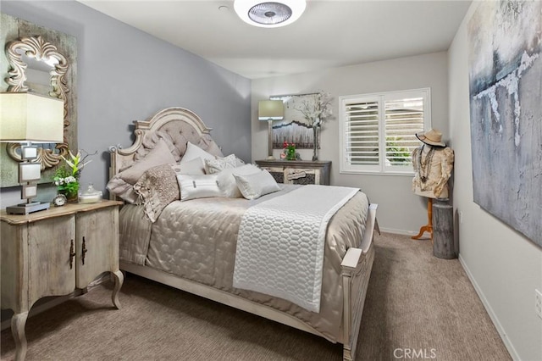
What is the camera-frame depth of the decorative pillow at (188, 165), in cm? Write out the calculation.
Opposite edges: (174, 171), (204, 162)
Physical span parallel to the image plane: about 33.2 cm
Apparent span = sqrt((204 - 174)^2 + (171 - 162)^2) = 31 px
Focal length: about 280 px
Depth = focal length * physical span / apparent span = 280 * 33.2 / 31 = 299.9 cm
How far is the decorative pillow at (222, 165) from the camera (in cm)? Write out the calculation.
Opposite edges: (204, 167), (236, 161)
Physical span parallel to the image plane: about 36.5 cm
Apparent span = sqrt((236 - 204)^2 + (167 - 161)^2) = 33 px
Depth = focal length * physical span / apparent span = 280 * 36.5 / 33 = 309.7 cm
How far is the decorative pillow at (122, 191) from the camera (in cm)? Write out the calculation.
Opposite edges: (107, 184), (138, 201)
Physical span parallel to the image plane: about 34.2 cm
Apparent span = sqrt((138 - 107)^2 + (201 - 184)^2) = 35 px
Depth = focal length * physical span / apparent span = 280 * 34.2 / 35 = 273.6 cm
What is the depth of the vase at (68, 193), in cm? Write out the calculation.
Opposite edges: (57, 193), (78, 193)
Physical span parallel to the image plane: about 16.5 cm
Apparent span = 78 - 57 = 21 px
Depth = focal length * physical span / apparent span = 280 * 16.5 / 21 = 220.0 cm
